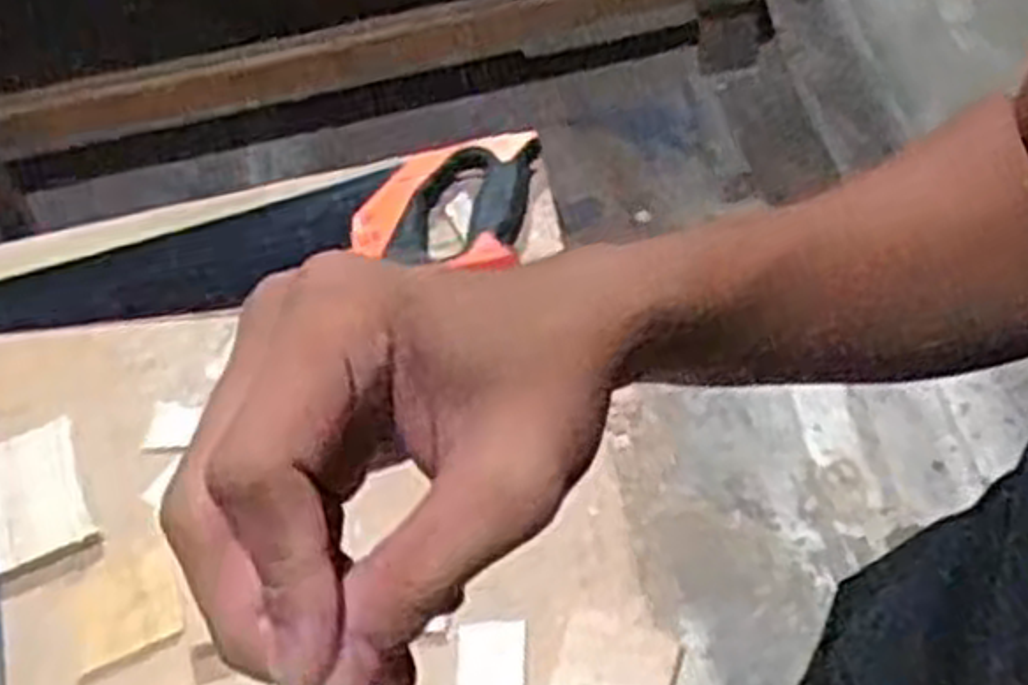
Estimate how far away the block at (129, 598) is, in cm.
80.9
